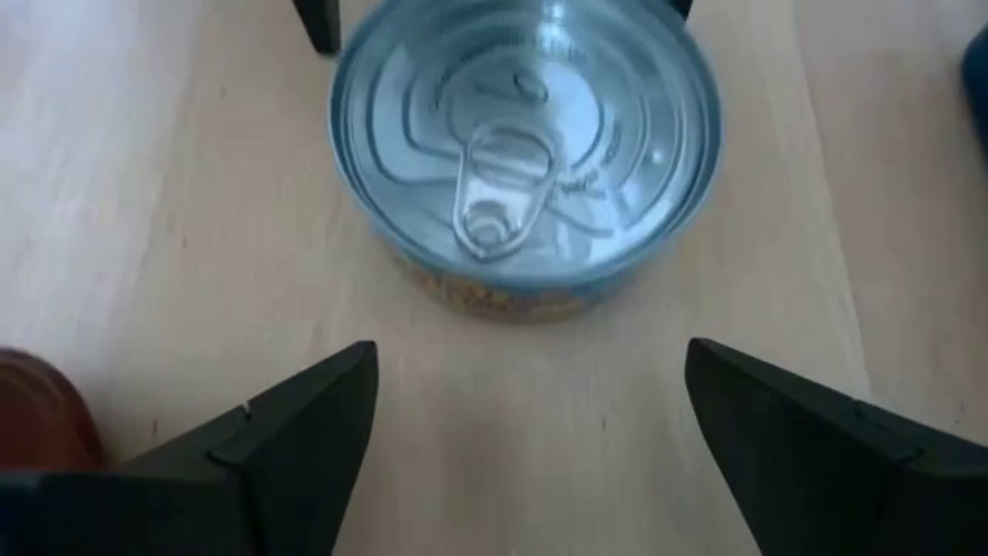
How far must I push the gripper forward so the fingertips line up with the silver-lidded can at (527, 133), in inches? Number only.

0.5

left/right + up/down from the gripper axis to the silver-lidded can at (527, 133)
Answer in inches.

0.1 to the left; 1.8 up

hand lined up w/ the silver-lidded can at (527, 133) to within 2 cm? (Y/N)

N

